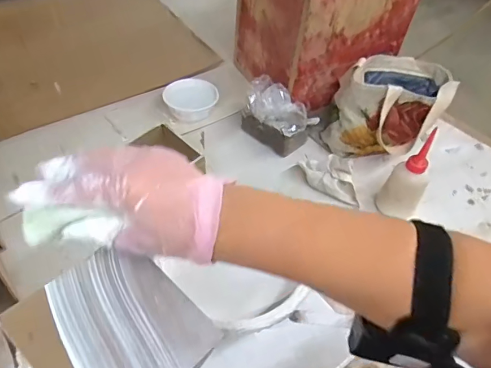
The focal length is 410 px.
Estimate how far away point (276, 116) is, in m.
0.764
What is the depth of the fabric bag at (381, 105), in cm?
78.6
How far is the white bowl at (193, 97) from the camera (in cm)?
89.2
